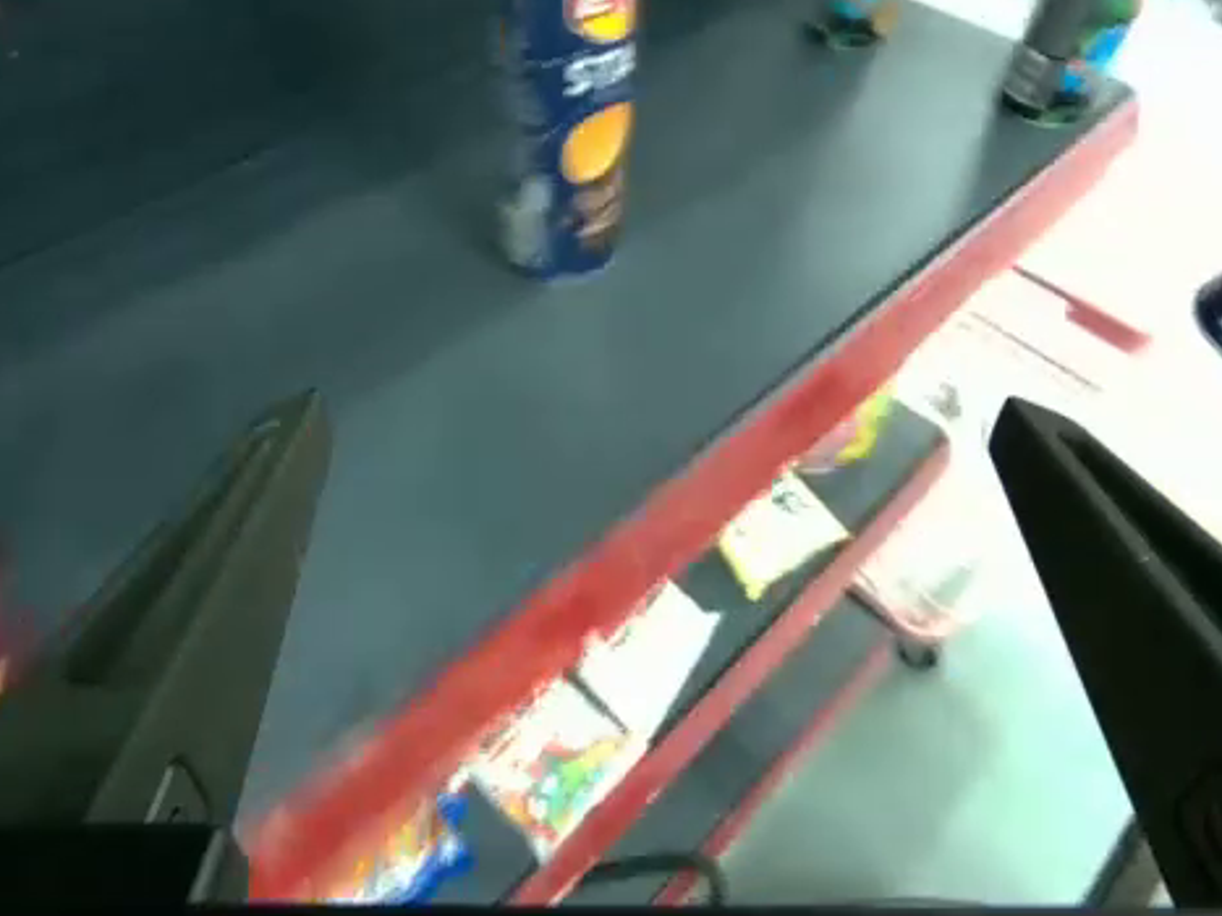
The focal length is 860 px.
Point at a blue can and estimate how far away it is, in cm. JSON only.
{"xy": [566, 14], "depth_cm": 38.4}
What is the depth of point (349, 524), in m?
0.39
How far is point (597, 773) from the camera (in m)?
0.72
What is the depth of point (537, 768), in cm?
70.8
